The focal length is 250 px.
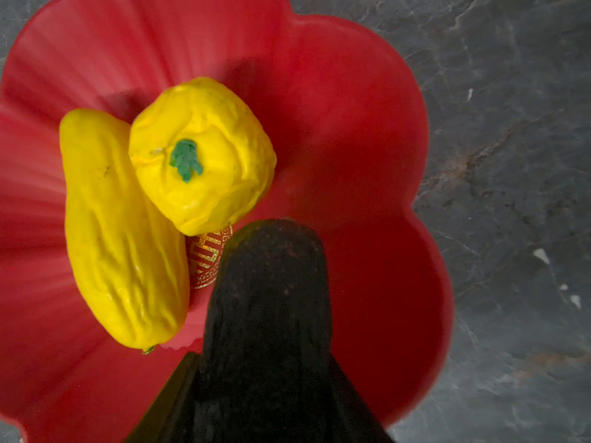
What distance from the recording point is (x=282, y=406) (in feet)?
0.210

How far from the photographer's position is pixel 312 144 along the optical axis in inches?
5.32

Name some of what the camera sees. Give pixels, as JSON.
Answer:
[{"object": "dark fruit", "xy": [267, 292]}]

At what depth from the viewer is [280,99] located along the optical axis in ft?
0.427

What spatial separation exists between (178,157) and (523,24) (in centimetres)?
18.8

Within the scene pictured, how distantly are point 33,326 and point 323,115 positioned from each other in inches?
7.94

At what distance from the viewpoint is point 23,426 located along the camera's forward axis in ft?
0.366

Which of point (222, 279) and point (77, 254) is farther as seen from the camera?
point (77, 254)

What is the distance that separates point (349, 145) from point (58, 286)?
0.191 metres

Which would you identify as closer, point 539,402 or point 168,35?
point 168,35

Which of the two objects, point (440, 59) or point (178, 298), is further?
point (440, 59)

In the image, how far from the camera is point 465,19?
150mm

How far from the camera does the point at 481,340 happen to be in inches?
5.77

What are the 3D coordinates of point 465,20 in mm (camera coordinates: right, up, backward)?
(91, 103, -150)

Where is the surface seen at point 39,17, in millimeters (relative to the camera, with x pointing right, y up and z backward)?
(-134, 100, -112)

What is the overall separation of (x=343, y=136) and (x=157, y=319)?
124mm

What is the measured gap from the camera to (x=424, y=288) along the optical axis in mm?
102

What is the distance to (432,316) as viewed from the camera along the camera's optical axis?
0.099m
